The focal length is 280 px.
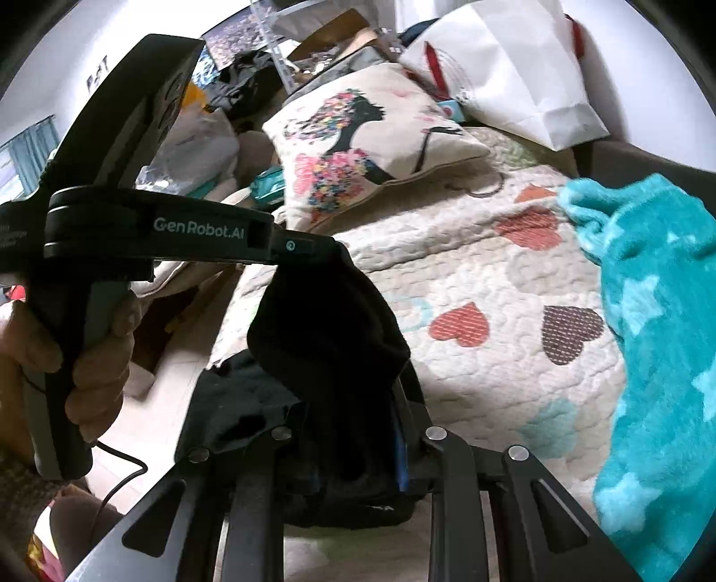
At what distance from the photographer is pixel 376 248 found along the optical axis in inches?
14.85

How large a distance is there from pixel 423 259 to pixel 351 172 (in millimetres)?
196

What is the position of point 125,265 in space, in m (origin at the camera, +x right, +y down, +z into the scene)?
(-0.091, -0.016, 0.079)

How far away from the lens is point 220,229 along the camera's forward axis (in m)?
0.07

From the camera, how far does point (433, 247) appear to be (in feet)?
1.16

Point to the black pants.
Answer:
[326,348]

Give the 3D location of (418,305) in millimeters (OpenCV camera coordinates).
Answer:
(75, -2, 316)

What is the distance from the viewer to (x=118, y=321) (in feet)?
0.28

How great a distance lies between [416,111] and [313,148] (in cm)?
20.4

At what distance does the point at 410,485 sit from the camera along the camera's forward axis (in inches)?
2.56

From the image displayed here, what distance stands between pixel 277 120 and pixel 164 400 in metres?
1.08

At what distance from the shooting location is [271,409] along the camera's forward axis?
227 millimetres

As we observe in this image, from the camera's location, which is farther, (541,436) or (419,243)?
(419,243)

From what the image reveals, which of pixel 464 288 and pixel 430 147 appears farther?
pixel 430 147

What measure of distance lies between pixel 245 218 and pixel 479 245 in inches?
13.03

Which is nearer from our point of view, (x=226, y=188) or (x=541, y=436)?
(x=541, y=436)

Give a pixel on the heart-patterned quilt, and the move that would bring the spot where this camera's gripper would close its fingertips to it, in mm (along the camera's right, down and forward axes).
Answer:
(491, 278), offset (163, -70, 169)

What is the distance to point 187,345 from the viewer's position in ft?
3.52

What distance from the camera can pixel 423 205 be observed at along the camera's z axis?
44.7cm
